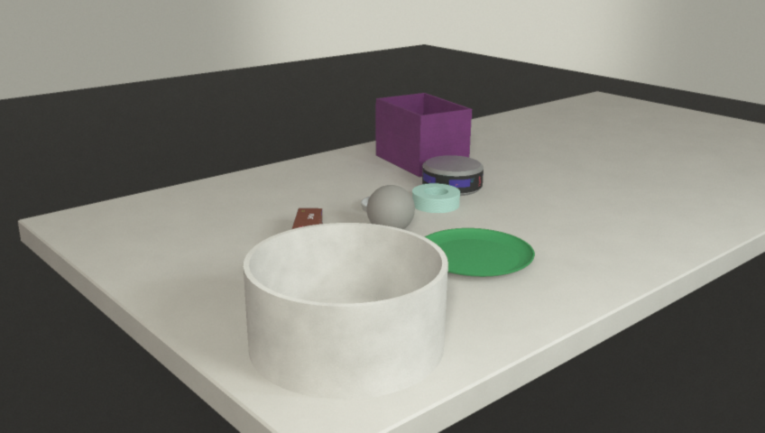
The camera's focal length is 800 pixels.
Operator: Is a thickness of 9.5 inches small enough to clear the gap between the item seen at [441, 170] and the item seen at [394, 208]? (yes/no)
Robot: no
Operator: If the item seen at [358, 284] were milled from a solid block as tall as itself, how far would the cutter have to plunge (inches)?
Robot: roughly 3.0 inches
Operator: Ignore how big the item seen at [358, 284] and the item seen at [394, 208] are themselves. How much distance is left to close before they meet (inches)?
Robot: roughly 6.2 inches
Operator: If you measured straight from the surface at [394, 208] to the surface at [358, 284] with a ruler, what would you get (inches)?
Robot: roughly 6.6 inches
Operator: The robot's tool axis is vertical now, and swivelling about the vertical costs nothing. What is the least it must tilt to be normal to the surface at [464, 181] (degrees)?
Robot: roughly 90°
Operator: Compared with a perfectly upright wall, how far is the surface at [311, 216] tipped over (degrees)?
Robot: roughly 90°
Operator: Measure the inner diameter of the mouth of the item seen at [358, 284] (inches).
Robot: roughly 6.5 inches
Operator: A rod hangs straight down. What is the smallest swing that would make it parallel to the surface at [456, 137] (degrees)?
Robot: roughly 0°
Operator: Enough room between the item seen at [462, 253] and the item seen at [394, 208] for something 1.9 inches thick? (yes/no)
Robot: no
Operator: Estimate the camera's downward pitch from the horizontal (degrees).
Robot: roughly 21°
